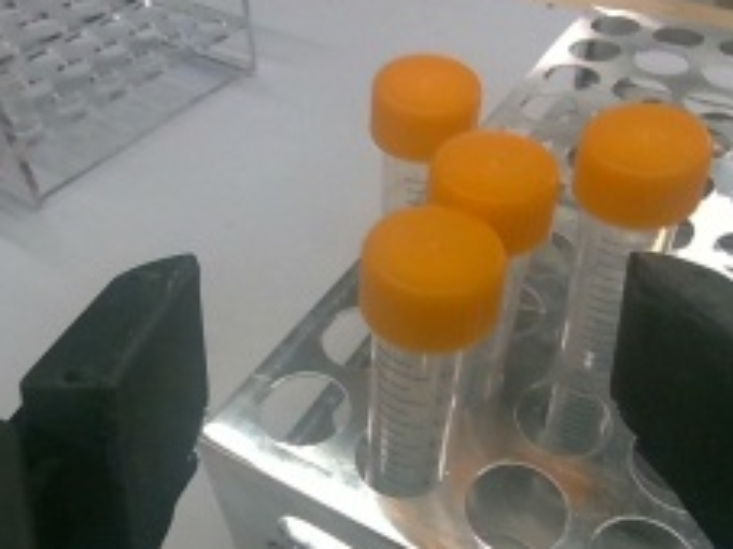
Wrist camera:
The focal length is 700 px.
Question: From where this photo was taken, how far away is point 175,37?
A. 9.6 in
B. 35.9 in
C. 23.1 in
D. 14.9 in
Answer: D

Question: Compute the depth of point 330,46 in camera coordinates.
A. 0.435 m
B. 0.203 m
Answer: A

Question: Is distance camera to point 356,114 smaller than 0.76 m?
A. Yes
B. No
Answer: A

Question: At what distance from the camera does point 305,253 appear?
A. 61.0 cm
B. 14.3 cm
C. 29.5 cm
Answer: C

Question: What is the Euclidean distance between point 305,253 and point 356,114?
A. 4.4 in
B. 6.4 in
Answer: A

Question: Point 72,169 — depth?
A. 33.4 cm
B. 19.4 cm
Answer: A

